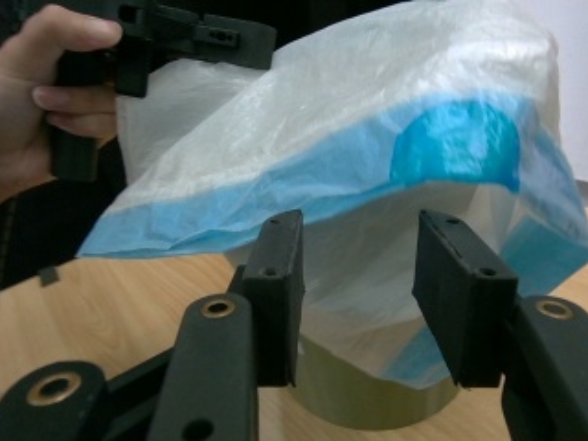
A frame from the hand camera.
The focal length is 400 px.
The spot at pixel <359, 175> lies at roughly 14.1 cm from the camera.
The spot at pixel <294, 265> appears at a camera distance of 8.1 cm.
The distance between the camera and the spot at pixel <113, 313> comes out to 44.4 cm.
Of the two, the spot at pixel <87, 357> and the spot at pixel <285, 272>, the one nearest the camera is the spot at pixel <285, 272>.
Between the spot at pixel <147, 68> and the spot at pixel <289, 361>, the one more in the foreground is the spot at pixel <289, 361>.
